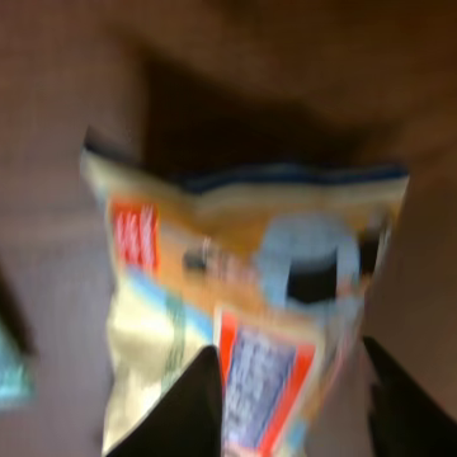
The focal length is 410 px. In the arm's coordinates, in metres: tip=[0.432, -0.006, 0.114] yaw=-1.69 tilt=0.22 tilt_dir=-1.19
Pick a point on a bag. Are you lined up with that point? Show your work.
Bag: pixel (245, 292)
Where the gripper would land: (254, 295)
Offset right in the picture ~ -0.003 m
Offset up in the picture ~ 0.001 m
Picture right, in the arm's axes = (cos(yaw), sin(yaw)) = (cos(-1.69), sin(-1.69)) = (-0.119, -0.993)
Picture up, in the arm's axes = (-sin(yaw), cos(yaw)) = (0.993, -0.119)
Move = offset right * picture right + offset up * picture up = -0.003 * (-0.119, -0.993) + 0.001 * (0.993, -0.119) = (0.001, 0.003) m
Goal = tip + move = (0.432, -0.006) + (0.001, 0.003) = (0.433, -0.003) m
Length of the move = sqrt(0.001**2 + 0.003**2) = 0.003 m
Lined up (within 0.02 m)? 0.003 < 0.02, so yes
